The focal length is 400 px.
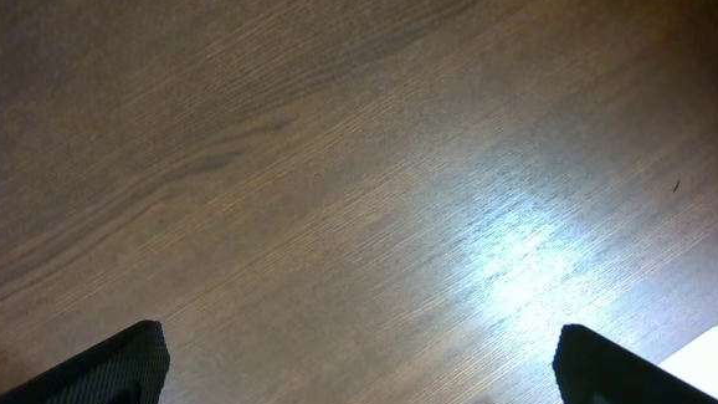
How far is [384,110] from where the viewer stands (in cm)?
30.4

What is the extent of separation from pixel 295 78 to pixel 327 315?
0.608ft

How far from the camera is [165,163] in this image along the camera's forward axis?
0.29 meters

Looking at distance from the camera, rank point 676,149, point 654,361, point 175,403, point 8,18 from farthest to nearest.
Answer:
point 654,361 → point 676,149 → point 175,403 → point 8,18

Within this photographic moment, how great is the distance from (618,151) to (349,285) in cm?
25.4

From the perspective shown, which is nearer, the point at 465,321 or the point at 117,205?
the point at 117,205

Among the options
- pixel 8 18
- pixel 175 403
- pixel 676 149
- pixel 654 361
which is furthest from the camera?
pixel 654 361

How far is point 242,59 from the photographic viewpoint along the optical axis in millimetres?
282

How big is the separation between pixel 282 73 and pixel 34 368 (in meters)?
0.29

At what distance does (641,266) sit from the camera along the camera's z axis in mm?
365

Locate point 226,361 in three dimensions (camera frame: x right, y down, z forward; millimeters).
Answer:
(-105, 126, 322)

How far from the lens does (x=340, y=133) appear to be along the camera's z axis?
0.30 meters

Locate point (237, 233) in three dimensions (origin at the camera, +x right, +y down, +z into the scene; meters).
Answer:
(-0.091, 0.023, 0.304)

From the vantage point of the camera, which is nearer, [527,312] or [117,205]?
[117,205]

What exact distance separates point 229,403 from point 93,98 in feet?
0.83

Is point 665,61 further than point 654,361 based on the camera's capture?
No

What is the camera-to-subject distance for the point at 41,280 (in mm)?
289

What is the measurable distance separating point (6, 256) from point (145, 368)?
0.28 meters

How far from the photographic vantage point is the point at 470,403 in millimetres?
365

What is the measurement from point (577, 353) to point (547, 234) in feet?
0.93

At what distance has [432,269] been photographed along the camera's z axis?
1.096 ft

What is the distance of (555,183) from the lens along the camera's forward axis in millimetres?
337

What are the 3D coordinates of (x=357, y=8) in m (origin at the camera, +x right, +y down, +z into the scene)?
(-0.001, -0.140, 0.288)
